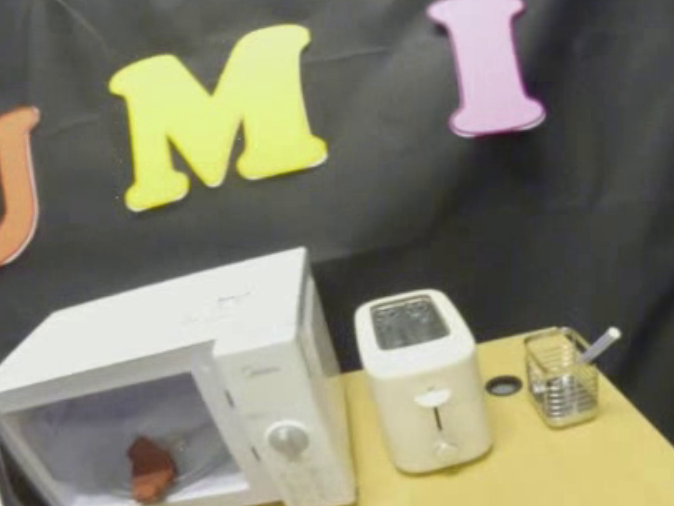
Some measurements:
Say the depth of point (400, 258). Around 0.907 m.
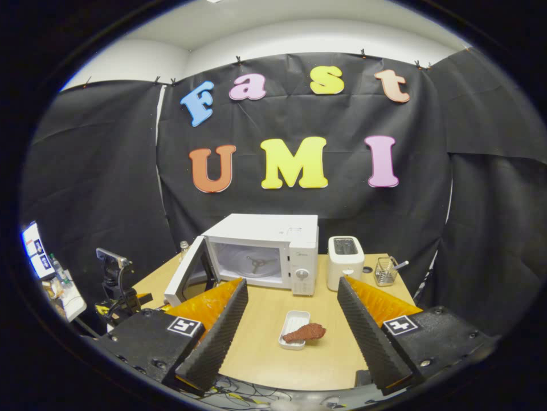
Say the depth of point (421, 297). Around 0.815 m.
